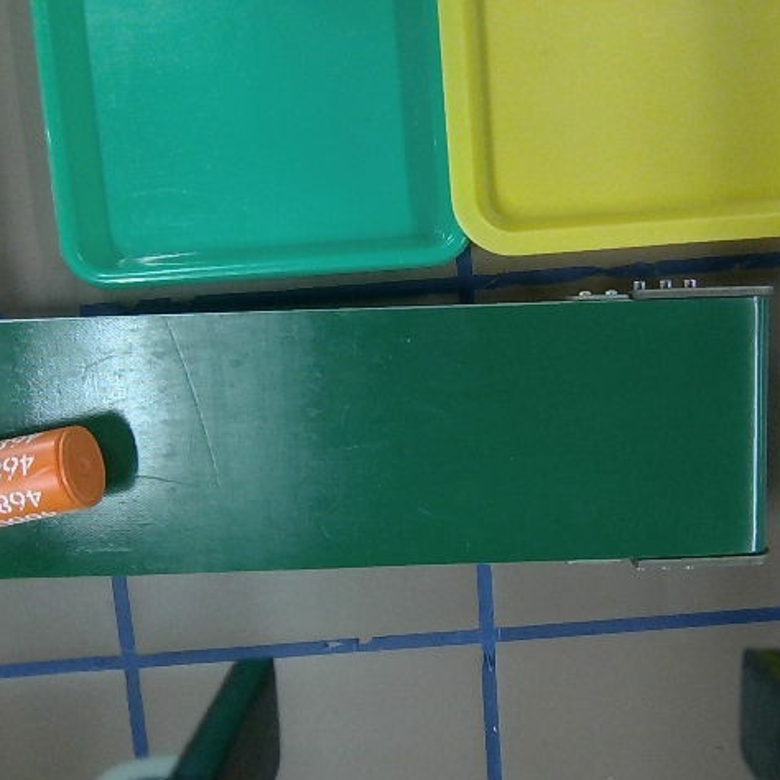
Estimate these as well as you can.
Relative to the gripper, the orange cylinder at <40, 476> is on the left.
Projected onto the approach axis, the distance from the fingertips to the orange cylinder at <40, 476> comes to two hundred forty-seven millimetres.
